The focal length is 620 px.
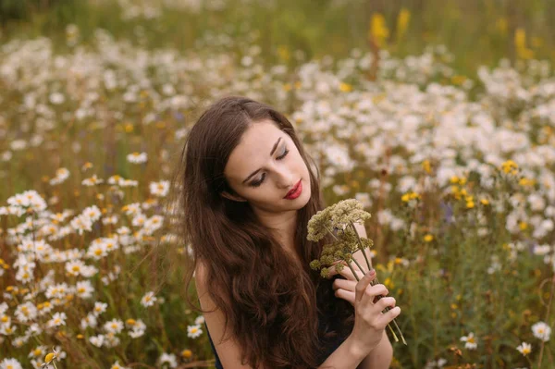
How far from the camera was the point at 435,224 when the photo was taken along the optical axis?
8.24ft

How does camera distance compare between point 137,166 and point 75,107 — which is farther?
point 75,107

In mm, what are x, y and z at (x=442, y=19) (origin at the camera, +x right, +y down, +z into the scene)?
(2041, -2036, 7652)

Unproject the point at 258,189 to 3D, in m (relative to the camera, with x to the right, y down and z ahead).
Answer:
(-0.05, 0.01, 1.64)

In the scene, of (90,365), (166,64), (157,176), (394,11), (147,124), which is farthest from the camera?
(394,11)

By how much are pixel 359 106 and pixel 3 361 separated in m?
2.41

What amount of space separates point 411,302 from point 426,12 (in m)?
6.37

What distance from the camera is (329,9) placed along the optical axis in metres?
8.31

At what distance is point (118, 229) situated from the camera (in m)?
2.41

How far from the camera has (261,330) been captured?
68.1 inches

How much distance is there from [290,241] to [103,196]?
1139 mm

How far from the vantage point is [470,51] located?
22.2ft

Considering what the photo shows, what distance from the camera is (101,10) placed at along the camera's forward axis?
27.2ft

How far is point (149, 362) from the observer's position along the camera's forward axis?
7.63 feet

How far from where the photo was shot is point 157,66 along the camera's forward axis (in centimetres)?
607

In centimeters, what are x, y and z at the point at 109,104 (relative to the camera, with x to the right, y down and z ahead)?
(-125, -60, 462)

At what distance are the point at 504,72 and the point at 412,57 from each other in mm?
816

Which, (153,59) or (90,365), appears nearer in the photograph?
(90,365)

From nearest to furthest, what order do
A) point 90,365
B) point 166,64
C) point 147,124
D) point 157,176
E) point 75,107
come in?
1. point 90,365
2. point 157,176
3. point 147,124
4. point 75,107
5. point 166,64

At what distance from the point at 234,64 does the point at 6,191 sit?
9.30ft

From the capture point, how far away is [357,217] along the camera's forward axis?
1294mm

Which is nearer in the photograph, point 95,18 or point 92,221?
point 92,221

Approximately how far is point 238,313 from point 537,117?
10.5 feet
